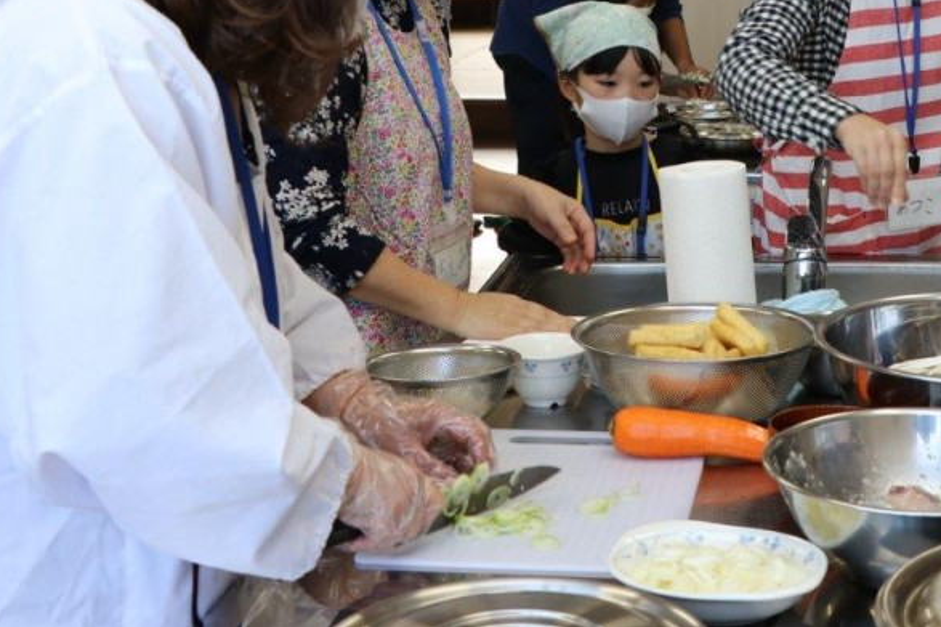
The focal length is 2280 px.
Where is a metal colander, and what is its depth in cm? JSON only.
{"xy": [698, 377], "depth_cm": 228.8}
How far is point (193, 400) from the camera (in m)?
1.808
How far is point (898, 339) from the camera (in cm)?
246.7
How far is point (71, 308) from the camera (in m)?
1.781
